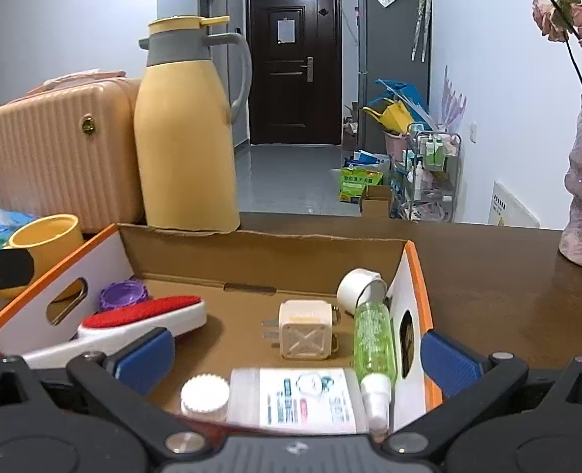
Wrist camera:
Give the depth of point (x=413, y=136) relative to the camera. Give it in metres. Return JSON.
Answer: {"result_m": 2.065}
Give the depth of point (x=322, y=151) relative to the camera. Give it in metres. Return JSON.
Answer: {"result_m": 4.499}
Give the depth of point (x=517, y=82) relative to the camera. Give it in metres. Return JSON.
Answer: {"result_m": 1.110}
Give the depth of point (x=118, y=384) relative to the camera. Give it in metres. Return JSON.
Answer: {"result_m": 0.072}
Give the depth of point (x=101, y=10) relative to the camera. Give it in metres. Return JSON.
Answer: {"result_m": 2.304}
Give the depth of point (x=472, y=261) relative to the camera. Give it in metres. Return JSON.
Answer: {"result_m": 0.459}
